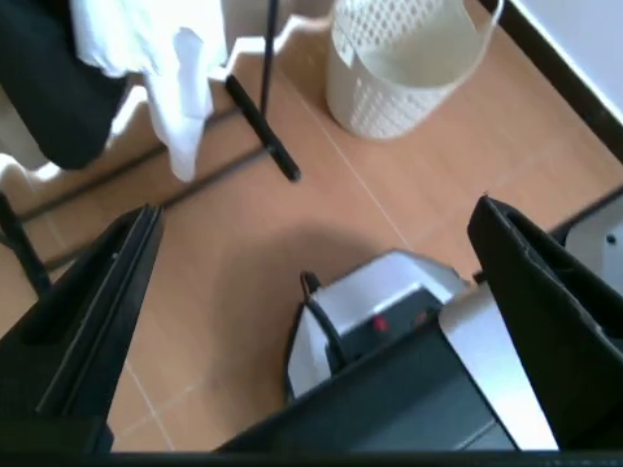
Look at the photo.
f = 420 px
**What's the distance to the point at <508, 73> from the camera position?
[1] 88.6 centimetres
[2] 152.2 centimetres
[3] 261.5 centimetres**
[2]

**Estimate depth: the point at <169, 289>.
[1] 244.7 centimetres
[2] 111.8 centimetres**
[2]

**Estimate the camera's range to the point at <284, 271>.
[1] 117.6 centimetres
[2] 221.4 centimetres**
[1]

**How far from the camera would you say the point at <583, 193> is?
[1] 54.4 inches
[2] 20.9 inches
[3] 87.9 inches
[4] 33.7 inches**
[1]

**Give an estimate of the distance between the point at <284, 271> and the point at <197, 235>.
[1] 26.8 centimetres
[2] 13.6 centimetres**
[1]

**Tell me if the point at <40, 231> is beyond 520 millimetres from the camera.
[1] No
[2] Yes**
[2]

